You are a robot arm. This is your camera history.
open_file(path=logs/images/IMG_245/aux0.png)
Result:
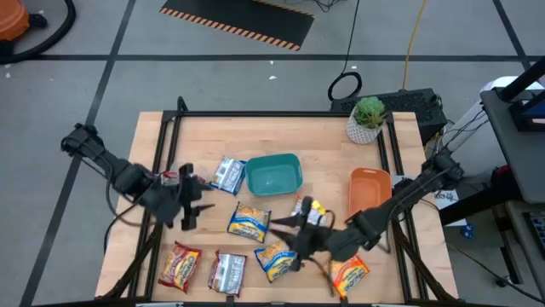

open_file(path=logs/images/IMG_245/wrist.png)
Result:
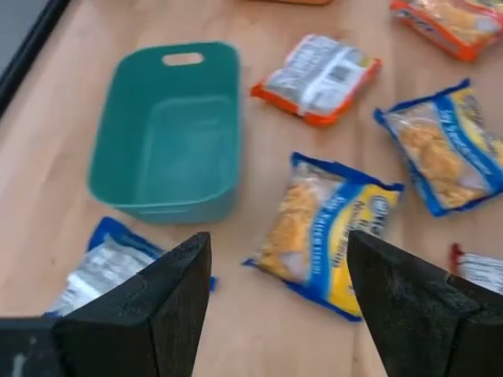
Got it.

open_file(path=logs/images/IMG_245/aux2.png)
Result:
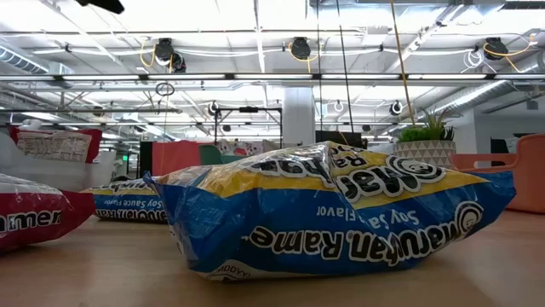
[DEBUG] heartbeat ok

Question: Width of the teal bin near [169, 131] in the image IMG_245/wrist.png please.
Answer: About 165 mm across.

